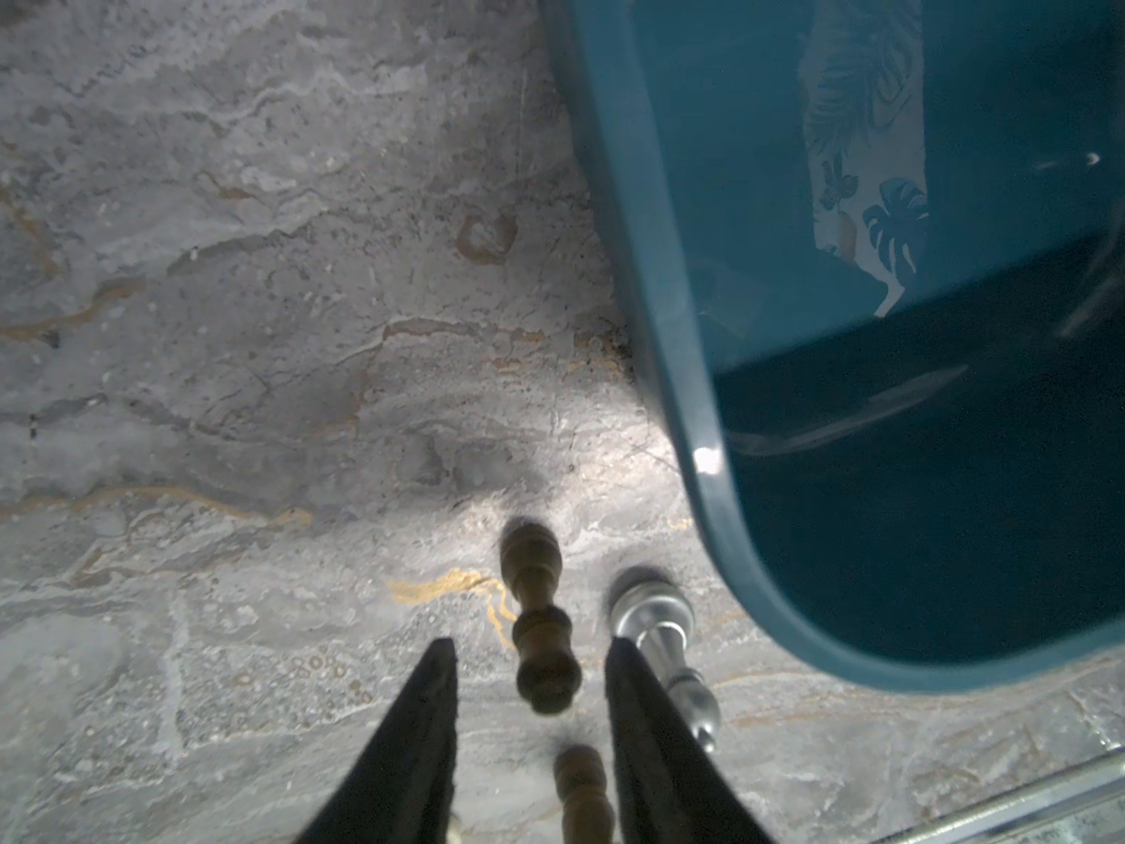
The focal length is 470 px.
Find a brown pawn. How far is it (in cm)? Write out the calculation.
Location: (529, 552)
Opposite edges: (528, 523), (553, 713)
Size in pixels = sqrt((553 - 528)^2 + (713 - 523)^2) = 192 px
Actual size ≈ 4.7 cm
Depth = focal length * actual size / size in pixels = 470 * 4.7 / 192 = 11.5 cm
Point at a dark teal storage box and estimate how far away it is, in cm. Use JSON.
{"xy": [927, 349], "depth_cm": 12.7}
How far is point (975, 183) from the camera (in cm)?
11.8
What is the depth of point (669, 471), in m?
0.133
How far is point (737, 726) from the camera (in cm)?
16.1
